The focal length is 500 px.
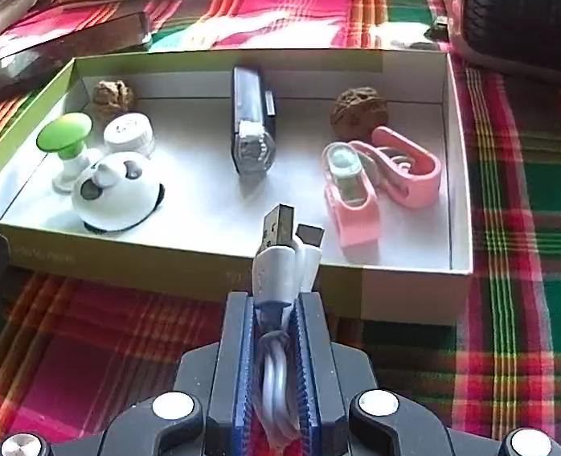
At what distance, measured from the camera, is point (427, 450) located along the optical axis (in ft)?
0.229

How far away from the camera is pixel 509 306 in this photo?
0.185 m

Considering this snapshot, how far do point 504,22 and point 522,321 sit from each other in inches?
7.14

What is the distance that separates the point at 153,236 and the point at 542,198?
0.625 feet

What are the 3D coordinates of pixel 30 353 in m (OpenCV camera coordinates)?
(-0.110, 0.058, 0.195)

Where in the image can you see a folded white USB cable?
(283, 264)

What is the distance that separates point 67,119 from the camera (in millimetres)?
254

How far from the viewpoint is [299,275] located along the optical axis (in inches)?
4.90

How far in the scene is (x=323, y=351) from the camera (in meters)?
0.097

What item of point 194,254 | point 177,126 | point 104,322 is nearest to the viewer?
point 194,254

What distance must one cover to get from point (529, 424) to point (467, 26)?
9.07 inches

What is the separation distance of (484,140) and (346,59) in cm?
8.9

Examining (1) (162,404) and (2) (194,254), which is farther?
(2) (194,254)

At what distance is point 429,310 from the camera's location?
0.573 feet

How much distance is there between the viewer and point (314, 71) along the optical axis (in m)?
0.272

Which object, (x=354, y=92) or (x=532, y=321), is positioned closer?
(x=532, y=321)

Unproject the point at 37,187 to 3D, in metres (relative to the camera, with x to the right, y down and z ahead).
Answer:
(-0.142, -0.021, 0.265)

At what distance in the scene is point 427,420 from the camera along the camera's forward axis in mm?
77
